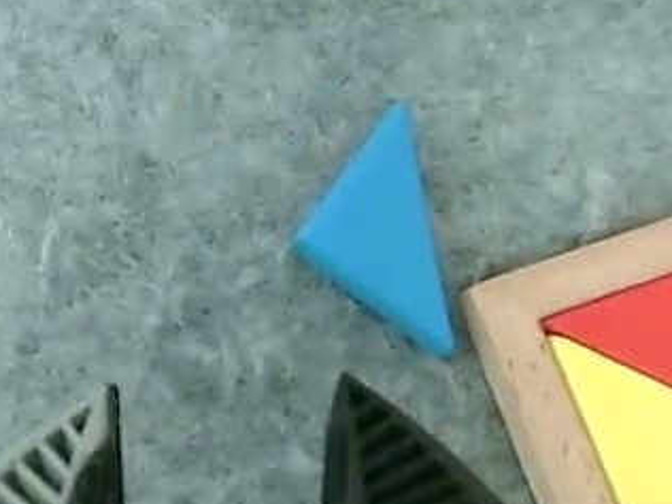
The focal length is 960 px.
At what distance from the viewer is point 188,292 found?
16.3cm

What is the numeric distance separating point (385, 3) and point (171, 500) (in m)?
0.101

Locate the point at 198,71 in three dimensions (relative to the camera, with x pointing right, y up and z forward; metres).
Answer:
(-0.025, 0.033, 0.175)

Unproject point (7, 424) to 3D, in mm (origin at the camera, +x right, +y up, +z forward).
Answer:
(-52, -28, 149)

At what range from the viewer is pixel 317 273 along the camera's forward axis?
16.9cm

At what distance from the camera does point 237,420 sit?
160mm

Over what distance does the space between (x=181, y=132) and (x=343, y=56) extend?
3.5 centimetres

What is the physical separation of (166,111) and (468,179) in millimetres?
56

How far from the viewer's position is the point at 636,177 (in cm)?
19.0

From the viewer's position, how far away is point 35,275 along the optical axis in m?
0.157

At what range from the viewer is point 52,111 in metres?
0.166

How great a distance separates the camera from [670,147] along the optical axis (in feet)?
0.636

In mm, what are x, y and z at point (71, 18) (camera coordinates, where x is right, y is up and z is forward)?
(-48, 42, 172)

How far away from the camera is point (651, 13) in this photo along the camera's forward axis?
0.662 feet

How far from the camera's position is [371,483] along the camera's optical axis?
0.108m

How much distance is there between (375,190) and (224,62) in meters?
0.037

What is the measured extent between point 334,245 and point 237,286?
18mm
